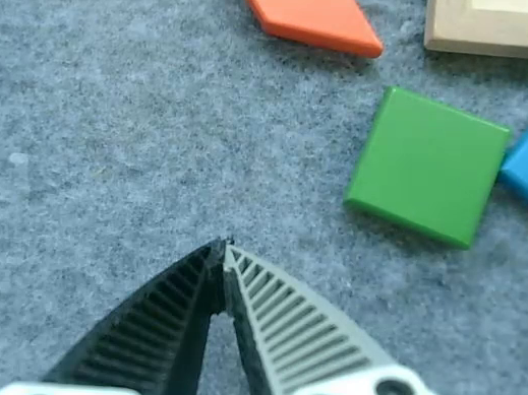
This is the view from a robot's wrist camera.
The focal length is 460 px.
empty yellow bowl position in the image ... empty yellow bowl not visible
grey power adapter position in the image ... not in this picture
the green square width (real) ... 0.035 metres
